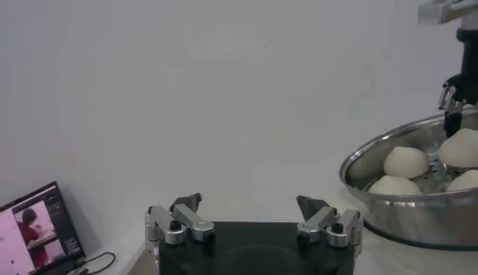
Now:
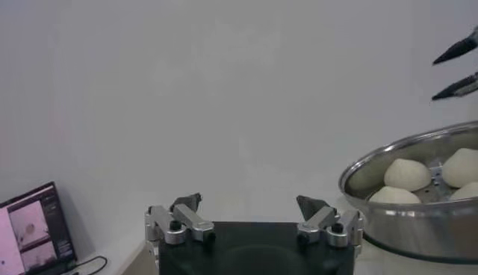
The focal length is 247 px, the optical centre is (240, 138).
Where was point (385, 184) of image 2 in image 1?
[385, 172]
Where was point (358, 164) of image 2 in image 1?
[358, 153]
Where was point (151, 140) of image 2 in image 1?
[151, 136]
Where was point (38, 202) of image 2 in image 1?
[42, 202]
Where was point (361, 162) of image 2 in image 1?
[360, 151]
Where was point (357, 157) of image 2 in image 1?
[356, 146]
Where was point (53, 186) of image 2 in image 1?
[56, 186]
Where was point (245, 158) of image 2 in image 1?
[245, 150]
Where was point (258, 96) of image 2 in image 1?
[256, 87]
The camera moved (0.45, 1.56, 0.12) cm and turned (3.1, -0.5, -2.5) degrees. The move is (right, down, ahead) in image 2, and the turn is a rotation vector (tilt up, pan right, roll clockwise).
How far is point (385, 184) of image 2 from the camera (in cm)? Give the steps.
Match in image 1: (385, 172)
Lens distortion: small
Corrected for the turn = (385, 172) rotated by (-3.1, 0.5, 2.5) degrees = (387, 192)
Disparity in y = 192 - 184 = 8 px, too small to triangulate
Depth by eye ~ 48.8 cm
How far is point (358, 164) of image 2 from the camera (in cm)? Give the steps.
Match in image 1: (358, 153)
Lens distortion: small
Corrected for the turn = (358, 153) rotated by (-3.1, 0.5, 2.5) degrees = (360, 172)
Disparity in y = 172 - 164 = 8 px, too small to triangulate
Depth by eye ~ 48.9 cm
